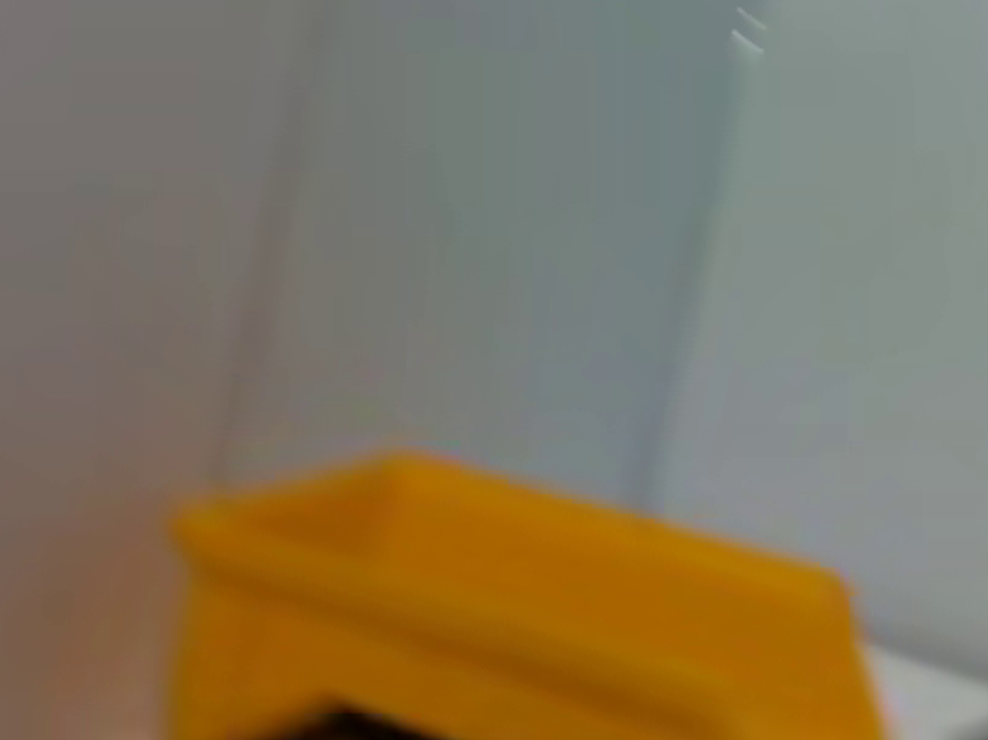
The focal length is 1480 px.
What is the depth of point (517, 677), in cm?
41.9
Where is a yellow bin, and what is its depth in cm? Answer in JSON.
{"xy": [526, 634], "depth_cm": 41.6}
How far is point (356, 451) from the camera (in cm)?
63.9
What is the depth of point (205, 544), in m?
0.449
